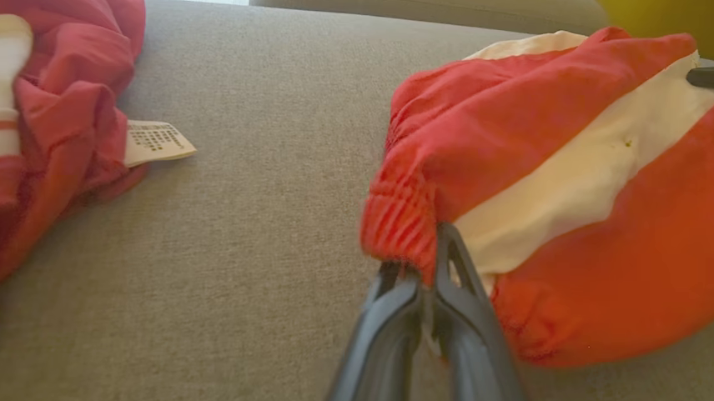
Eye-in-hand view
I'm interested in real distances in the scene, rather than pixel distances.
For the log: distance between the spot at pixel column 207, row 224 and the spot at pixel column 380, row 46? Reply in plain English.

Estimated: 7.5 inches.

Report the depth value at the spot at pixel column 234, row 311. Reply in plain English.

The camera is 6.1 inches from the spot at pixel column 234, row 311.

What is the distance between the camera and the spot at pixel column 48, row 213? Reply in plain English.

I'd say 6.2 inches.

how far away is the spot at pixel column 585, row 303 from the camera in this shot
Reply in plain English.

4.8 inches from the camera.

Is the distance from the camera to the spot at pixel column 380, row 46 greater than the distance to the spot at pixel column 207, row 224? Yes or no?

Yes.

The spot at pixel column 346, row 109 is how far from the camera? Reply in plain English.

I'd estimate 9.4 inches.

Would the spot at pixel column 608, row 310 be more than 10 inches from the camera in this shot? Yes or no?

No.

